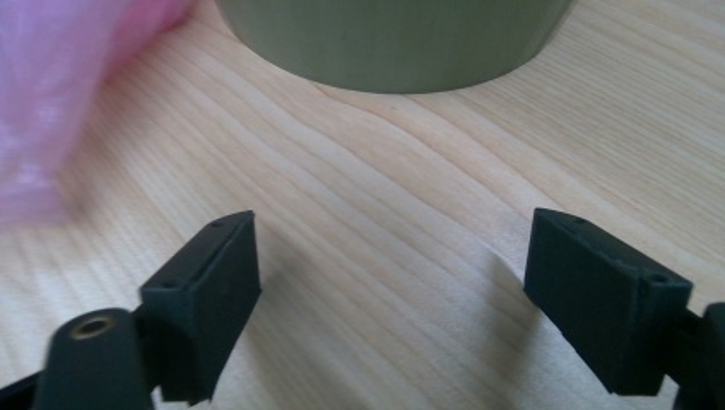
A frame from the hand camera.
distance camera the point at (250, 258)
Measure in inches.
3.3 in
From this vantage point, how far off is the point at (399, 70) in inches?
4.5 in
Looking at this photo, what's the depth of the point at (209, 333) in inches?
2.5 in
What's the range from the camera to the point at (346, 188) in inches?
4.7 in
How far away does the point at (50, 291) sit from the point where this was shot in inches?
4.0 in
how far away is the point at (491, 352) from the point at (209, 333)
Measure in inches.
2.8 in
is the point at (98, 180) behind the point at (491, 352) depth-wise
yes
